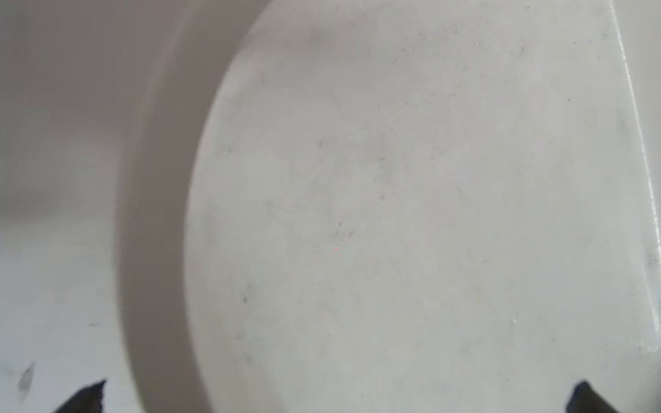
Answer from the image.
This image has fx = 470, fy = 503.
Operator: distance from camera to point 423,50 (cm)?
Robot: 17.9 centimetres
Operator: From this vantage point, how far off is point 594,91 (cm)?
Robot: 23.7 centimetres
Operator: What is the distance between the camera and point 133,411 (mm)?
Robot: 149 millimetres
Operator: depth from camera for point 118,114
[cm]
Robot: 13.3 centimetres
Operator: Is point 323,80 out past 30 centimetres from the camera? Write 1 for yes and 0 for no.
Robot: 0
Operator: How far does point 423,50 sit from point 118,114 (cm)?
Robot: 11.2 centimetres
